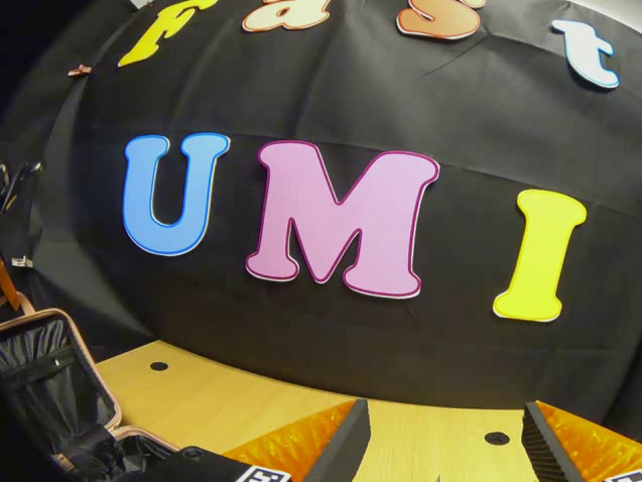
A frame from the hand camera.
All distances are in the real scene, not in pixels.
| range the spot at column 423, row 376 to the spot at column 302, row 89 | 73.7cm |
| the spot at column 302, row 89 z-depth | 62.8cm |
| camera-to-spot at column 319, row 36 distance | 63.0cm |
